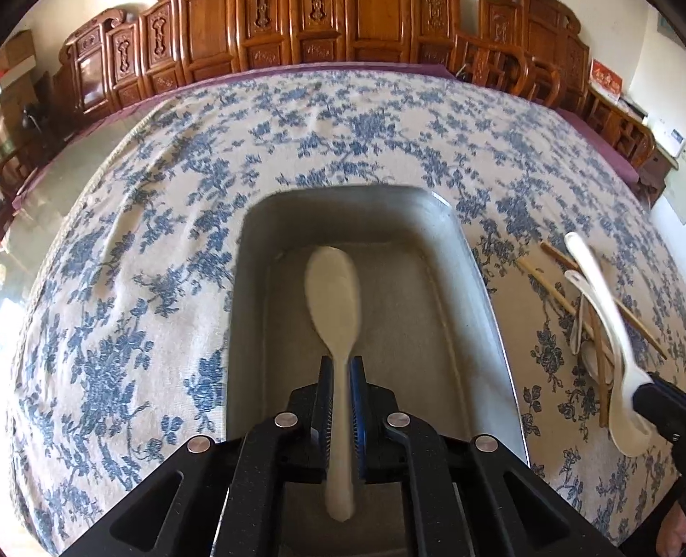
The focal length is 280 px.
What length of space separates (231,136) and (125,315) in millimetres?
252

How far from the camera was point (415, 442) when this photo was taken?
0.066 metres

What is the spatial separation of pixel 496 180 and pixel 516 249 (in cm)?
10.0

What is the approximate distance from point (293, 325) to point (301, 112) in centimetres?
31.1

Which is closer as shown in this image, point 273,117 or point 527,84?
point 273,117

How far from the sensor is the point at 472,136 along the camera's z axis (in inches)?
12.63

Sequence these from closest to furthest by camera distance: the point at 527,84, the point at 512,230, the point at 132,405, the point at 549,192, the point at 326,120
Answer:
the point at 132,405 → the point at 512,230 → the point at 549,192 → the point at 326,120 → the point at 527,84

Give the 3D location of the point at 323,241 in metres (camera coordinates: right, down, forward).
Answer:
(-0.014, -0.026, 0.198)

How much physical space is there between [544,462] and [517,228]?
0.647 feet

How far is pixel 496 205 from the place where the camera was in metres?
0.239

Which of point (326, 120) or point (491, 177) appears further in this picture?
point (326, 120)

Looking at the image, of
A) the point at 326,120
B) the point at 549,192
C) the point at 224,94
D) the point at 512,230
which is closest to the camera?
the point at 512,230

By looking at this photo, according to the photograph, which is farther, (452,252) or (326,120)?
(326,120)

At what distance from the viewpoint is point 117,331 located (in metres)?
0.162

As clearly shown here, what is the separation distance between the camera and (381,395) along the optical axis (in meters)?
0.091

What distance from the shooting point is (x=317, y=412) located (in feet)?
0.274

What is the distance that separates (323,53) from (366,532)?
4.284 feet

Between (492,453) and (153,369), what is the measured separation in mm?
191

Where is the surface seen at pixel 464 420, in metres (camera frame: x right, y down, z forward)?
(0.070, 0.081, 0.138)

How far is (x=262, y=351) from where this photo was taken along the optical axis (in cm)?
15.6

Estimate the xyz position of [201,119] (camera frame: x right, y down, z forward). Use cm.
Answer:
(-22.1, -25.4, 35.4)

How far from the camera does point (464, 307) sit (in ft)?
0.481

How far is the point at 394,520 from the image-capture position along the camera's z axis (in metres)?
0.107
